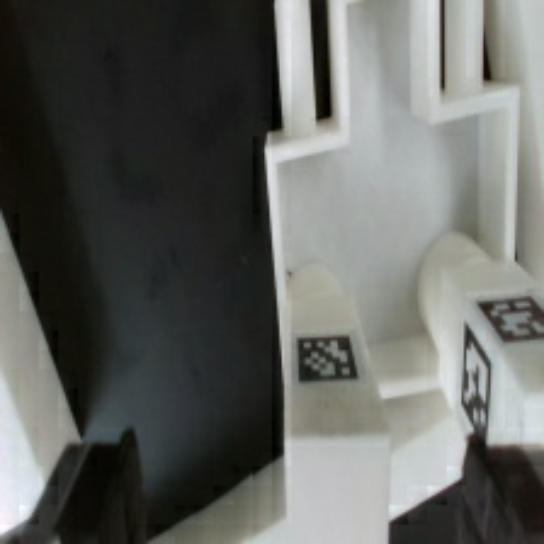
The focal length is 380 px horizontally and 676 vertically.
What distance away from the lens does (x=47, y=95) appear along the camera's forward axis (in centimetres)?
18.2

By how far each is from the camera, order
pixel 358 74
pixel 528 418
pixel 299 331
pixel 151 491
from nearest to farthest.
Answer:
pixel 528 418
pixel 299 331
pixel 358 74
pixel 151 491

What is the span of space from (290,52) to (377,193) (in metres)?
0.058

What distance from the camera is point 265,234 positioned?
0.631ft

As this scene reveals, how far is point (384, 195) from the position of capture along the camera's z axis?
0.611 ft

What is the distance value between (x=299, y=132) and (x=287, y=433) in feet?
0.269

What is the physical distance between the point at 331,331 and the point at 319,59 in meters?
0.075

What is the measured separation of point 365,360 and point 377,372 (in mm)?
54

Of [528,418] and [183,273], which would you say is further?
[183,273]

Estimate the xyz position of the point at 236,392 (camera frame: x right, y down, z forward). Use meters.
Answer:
(-0.021, 0.038, 0.208)

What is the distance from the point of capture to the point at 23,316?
192mm

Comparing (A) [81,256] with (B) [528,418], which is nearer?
(B) [528,418]

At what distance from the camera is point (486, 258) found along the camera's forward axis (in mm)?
167

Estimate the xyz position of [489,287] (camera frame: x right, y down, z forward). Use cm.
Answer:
(8.3, 0.4, 15.0)

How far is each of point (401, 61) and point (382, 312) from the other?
2.71 inches

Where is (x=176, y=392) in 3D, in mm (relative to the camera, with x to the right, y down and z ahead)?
(-54, 38, 208)

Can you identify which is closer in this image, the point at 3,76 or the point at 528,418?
the point at 528,418

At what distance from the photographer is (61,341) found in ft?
0.666

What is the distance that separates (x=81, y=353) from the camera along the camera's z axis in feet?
0.670

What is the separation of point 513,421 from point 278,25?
0.119m

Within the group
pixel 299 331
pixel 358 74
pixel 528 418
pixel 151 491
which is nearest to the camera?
pixel 528 418

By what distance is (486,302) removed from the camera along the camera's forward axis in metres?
0.143

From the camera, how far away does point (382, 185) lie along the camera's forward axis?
7.29 inches
